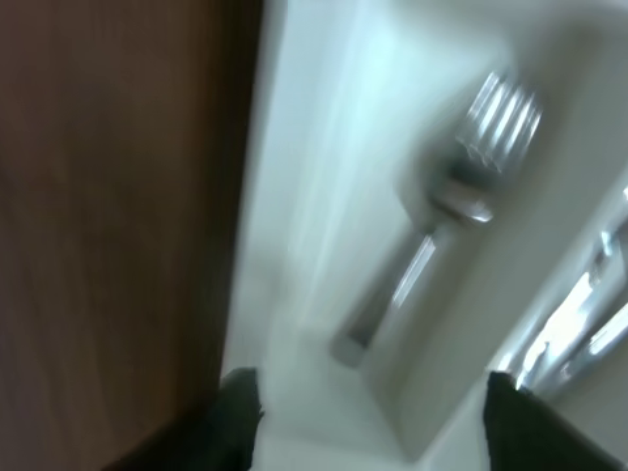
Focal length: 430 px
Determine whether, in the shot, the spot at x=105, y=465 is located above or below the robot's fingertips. below
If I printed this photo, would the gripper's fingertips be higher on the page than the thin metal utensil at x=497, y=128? no
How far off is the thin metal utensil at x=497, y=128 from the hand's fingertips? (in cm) 12.1 centimeters
